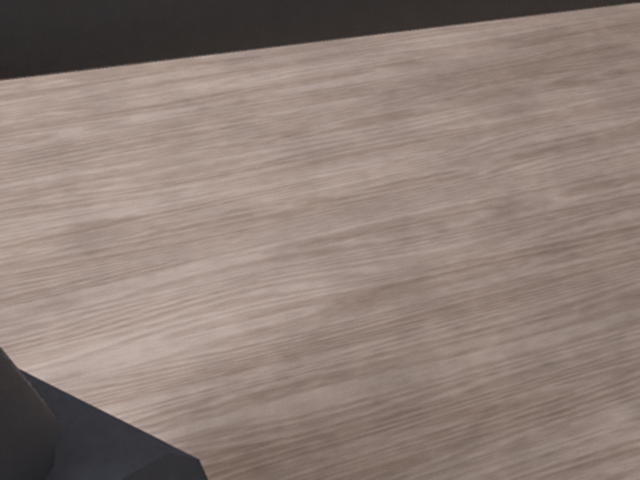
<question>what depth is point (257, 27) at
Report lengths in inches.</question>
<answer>Estimated at 7.6 inches.</answer>
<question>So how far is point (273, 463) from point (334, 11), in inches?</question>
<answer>Looks like 11.5 inches.</answer>
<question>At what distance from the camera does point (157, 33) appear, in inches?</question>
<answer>7.1 inches or so.</answer>
